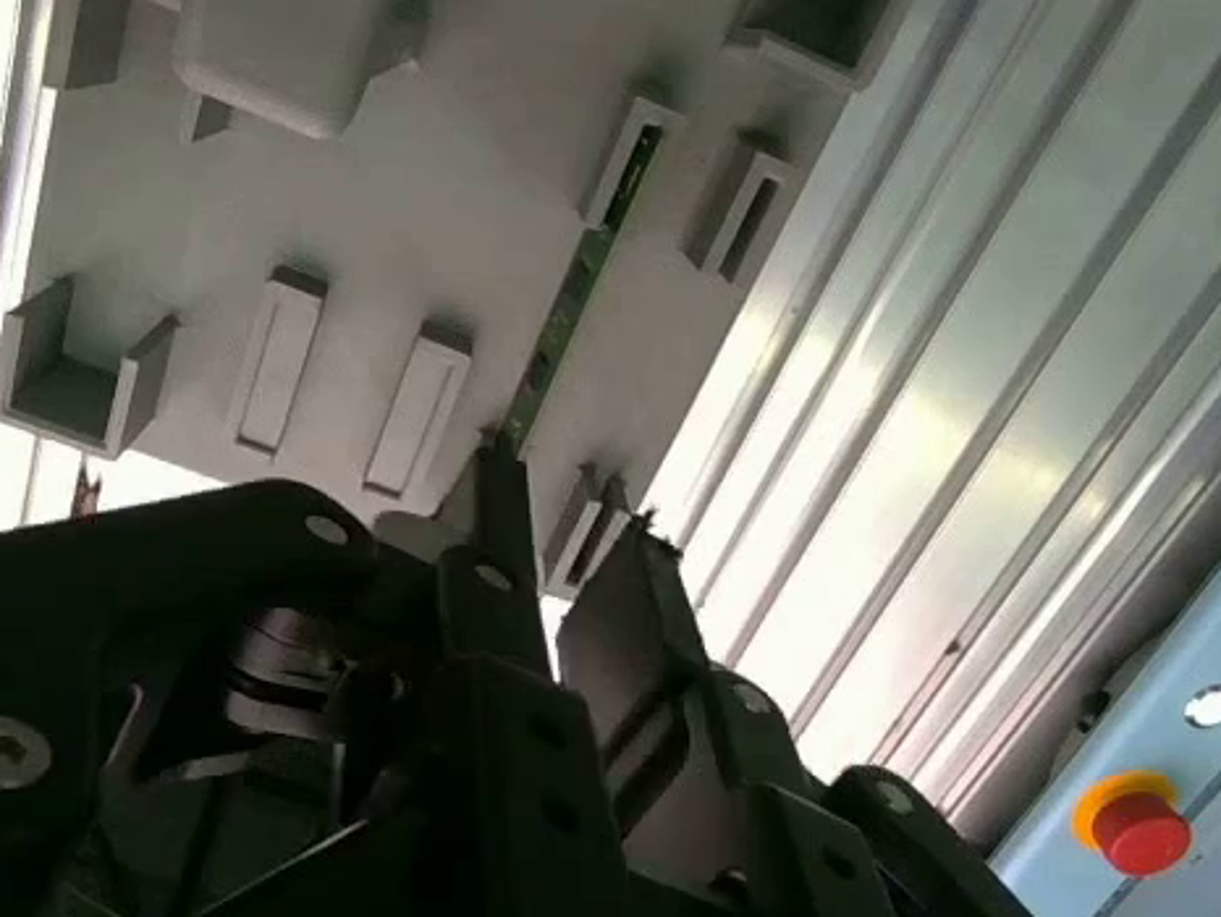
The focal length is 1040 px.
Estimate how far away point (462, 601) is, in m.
0.109
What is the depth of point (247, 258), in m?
0.311
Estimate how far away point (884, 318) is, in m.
0.329
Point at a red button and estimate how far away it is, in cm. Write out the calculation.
Pixel: (1143, 837)
Opposite edges: (1114, 803), (1170, 866)
Apparent size = √((1170 - 1114)² + (866 - 803)²) = 84 px
Real size ≈ 3.0 cm
Distance from the camera = focal length × real size / apparent size = 1040 × 3.0 / 84 = 37.1 cm
